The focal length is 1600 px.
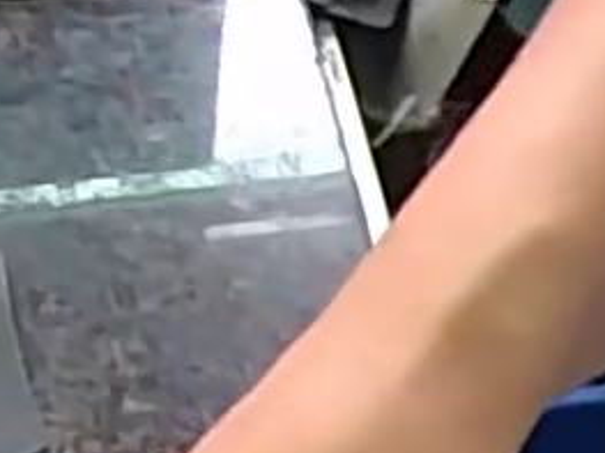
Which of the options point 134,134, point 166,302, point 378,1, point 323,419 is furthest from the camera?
point 378,1

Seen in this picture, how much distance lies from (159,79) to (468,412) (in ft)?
0.728

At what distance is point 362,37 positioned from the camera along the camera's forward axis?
1.664ft

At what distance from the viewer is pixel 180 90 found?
0.444m

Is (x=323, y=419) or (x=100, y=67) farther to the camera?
(x=100, y=67)

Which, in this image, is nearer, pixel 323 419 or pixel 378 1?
pixel 323 419

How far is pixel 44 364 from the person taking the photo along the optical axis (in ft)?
1.206

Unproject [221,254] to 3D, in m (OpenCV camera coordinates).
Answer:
(-0.020, 0.007, 0.397)

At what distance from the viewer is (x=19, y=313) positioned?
1.243ft

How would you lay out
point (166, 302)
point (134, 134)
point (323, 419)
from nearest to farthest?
1. point (323, 419)
2. point (166, 302)
3. point (134, 134)

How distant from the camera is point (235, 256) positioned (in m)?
0.398

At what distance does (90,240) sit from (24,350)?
41 mm

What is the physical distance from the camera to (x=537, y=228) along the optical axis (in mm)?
260

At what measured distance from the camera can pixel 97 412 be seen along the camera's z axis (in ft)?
1.183

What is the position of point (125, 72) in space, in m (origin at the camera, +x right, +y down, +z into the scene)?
(-0.050, -0.043, 0.447)

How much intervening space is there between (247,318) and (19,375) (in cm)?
5.7

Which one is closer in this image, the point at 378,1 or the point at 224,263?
the point at 224,263

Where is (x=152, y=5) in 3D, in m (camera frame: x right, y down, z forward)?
(-0.044, -0.065, 0.471)

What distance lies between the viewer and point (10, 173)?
0.417m

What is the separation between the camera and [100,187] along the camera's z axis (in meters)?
0.412

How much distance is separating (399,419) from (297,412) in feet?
0.057

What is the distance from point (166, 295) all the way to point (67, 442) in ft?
0.164

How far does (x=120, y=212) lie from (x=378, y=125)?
115 mm
